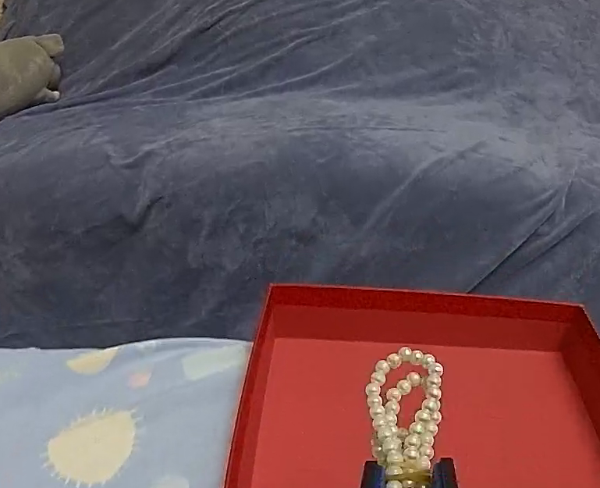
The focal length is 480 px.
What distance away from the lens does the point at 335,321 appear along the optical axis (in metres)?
0.351

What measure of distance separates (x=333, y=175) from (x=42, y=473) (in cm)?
58.4

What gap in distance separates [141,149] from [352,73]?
489 mm

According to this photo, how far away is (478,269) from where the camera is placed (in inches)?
29.63

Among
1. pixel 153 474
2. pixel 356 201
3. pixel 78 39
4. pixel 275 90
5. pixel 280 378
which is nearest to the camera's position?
pixel 153 474

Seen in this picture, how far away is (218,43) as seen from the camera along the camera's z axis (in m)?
1.047

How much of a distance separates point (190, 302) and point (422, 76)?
2.245ft

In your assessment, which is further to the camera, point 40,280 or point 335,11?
point 335,11

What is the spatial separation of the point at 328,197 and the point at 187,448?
1.700 ft

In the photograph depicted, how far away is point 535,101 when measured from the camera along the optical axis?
1006 millimetres

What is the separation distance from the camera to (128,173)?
74.7cm

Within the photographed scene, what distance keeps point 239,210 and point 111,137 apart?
29.7 centimetres

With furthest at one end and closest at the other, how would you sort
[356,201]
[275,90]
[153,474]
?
[275,90] → [356,201] → [153,474]

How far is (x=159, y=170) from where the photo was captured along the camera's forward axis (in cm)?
74.7

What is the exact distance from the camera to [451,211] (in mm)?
737

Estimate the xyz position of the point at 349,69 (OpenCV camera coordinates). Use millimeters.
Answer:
(91, -390, 1025)

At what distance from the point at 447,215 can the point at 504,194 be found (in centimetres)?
10.3

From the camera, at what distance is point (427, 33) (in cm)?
103.8

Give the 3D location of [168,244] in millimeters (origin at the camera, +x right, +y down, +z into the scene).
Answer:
(-212, -7, 760)

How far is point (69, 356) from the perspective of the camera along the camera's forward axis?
1.116 feet

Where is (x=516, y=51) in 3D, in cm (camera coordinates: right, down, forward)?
(49.5, -50.7, 105.5)

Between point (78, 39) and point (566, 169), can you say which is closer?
point (566, 169)

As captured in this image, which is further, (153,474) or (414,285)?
(414,285)
